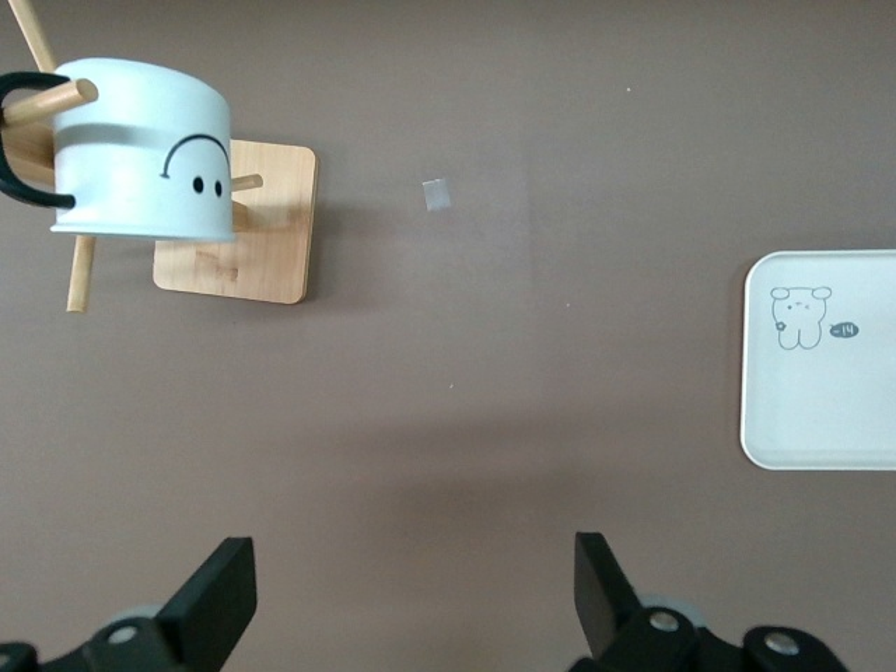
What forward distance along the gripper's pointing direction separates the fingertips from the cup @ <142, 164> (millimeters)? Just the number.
140

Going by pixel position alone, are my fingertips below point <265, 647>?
No

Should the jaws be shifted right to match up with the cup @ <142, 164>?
No

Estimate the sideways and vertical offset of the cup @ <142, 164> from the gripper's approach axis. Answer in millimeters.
158 to the left; 147 up

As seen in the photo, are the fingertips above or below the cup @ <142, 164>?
Below

